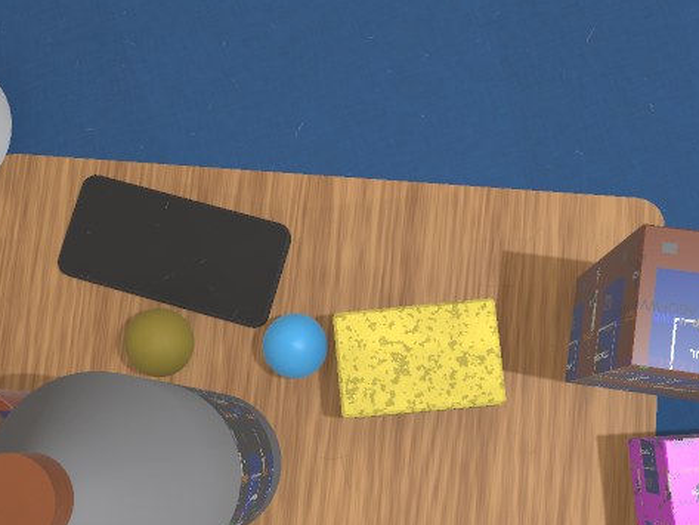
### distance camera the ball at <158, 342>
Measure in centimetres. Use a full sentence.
Seen from the camera, the ball at <158, 342> lies at a depth of 54.0 cm.

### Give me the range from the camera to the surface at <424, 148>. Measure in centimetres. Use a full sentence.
The range from the camera to the surface at <424, 148> is 59.8 cm.

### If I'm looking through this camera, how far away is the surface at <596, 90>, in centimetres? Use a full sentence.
Seen from the camera, the surface at <596, 90> lies at a depth of 59.9 cm.

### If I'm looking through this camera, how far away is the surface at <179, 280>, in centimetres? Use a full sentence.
The z-distance from the camera to the surface at <179, 280> is 58.1 cm.

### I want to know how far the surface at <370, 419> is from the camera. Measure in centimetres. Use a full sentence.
Along the camera's viewing axis, the surface at <370, 419> is 56.8 cm out.

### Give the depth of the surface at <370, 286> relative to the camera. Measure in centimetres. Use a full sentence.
The camera's distance to the surface at <370, 286> comes out to 58.3 cm.

